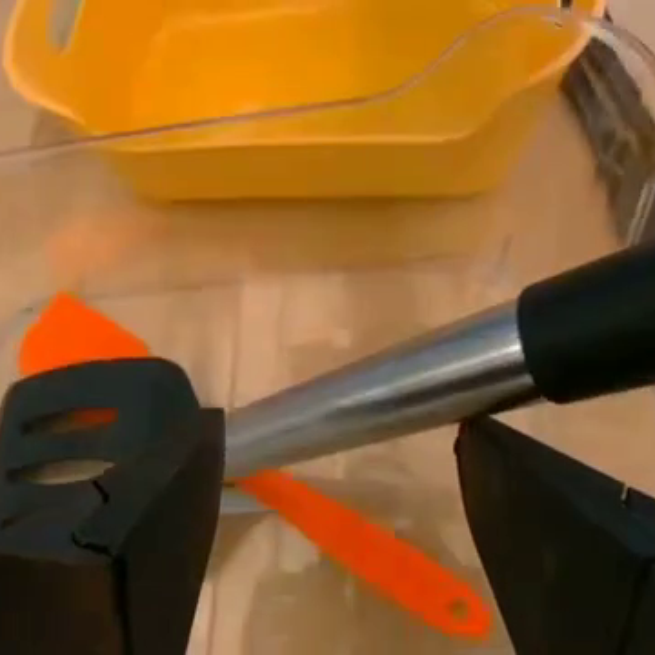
With the gripper as reference, the black turner near x=90, y=428 sits to the left.
The along-axis distance from the fingertips to the black turner near x=90, y=428 works out to 10 centimeters.
